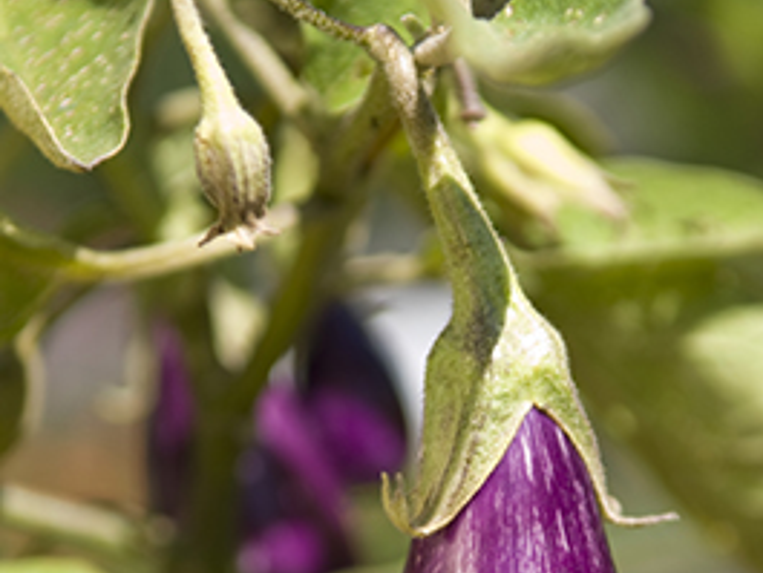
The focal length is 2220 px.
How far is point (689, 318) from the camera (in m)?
0.460
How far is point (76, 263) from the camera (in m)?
0.377
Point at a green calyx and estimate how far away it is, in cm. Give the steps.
Pixel: (476, 338)
Endpoints: (384, 27), (488, 476)
Size in pixels = √((488 − 384)² + (476 − 27)²) = 461 px
True size ≈ 6.8 cm
Distance = focal length × true size ÷ size in pixels = 2220 × 6.8 ÷ 461 = 32.7 cm
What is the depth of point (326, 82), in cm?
36.7
